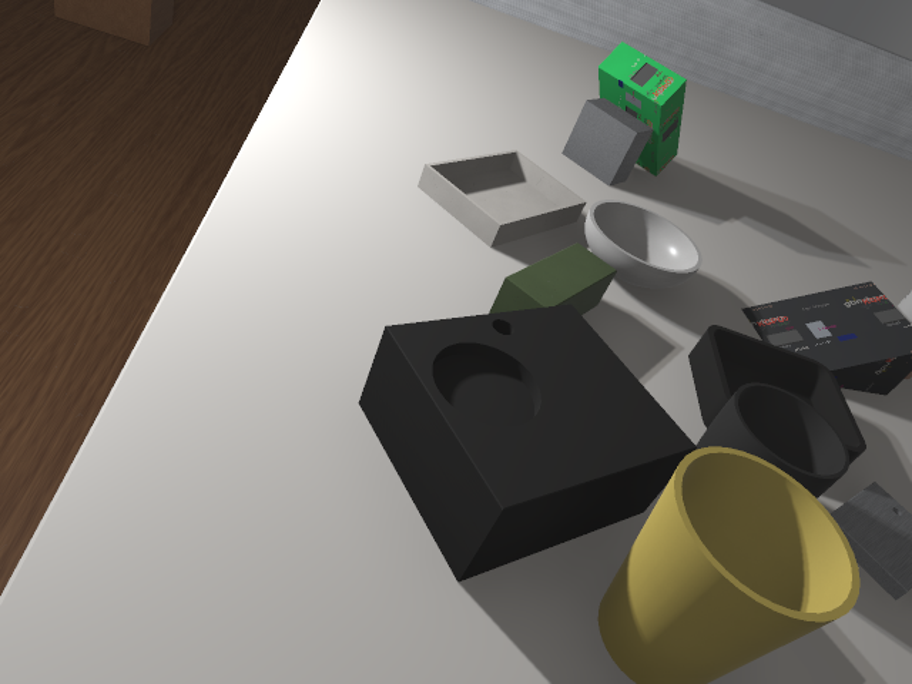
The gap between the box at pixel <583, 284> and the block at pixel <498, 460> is 1.9 centimeters.
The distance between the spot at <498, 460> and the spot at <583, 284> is 19.8 centimeters.
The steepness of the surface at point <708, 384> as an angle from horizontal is 90°.
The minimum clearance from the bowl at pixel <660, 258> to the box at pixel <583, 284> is 2.2 centimeters.
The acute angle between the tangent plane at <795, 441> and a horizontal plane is 88°.
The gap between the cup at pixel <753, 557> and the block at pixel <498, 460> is 2.0 centimeters.
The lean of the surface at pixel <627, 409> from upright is 90°.
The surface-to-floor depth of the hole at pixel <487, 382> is 0.8 centimeters.
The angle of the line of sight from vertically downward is 52°.
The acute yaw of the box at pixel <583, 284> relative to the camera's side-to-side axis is 50°.
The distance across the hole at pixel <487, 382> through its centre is 5.2 centimeters.
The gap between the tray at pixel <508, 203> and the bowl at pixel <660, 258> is 1.8 centimeters.
